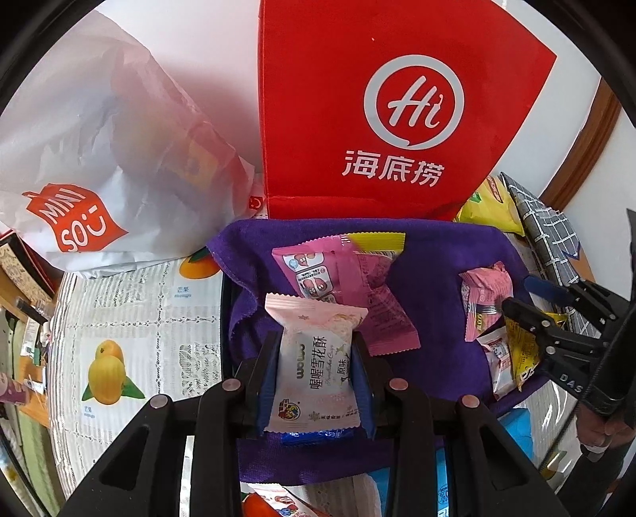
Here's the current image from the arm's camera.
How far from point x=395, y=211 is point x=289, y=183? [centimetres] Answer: 11.1 centimeters
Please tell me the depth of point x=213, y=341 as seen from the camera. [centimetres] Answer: 19.0 centimeters
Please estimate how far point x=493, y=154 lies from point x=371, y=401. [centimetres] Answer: 23.9 centimeters
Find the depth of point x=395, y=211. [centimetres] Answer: 23.5 centimeters
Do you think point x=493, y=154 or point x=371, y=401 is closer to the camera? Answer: point x=371, y=401
